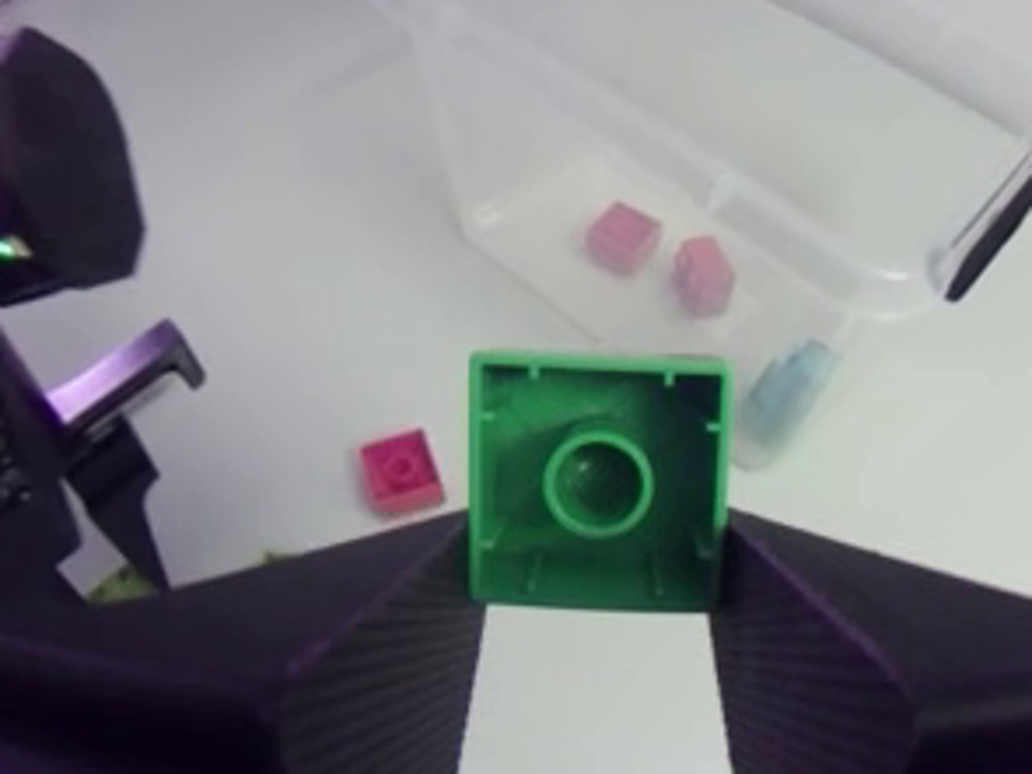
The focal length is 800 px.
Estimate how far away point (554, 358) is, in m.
0.098
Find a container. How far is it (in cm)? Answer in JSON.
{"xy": [694, 92], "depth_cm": 46.5}
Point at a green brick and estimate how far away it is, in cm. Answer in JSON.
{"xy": [603, 429], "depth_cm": 9.6}
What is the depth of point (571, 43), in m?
0.454
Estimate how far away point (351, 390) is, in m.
0.397
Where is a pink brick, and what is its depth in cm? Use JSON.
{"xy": [624, 232], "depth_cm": 32.4}
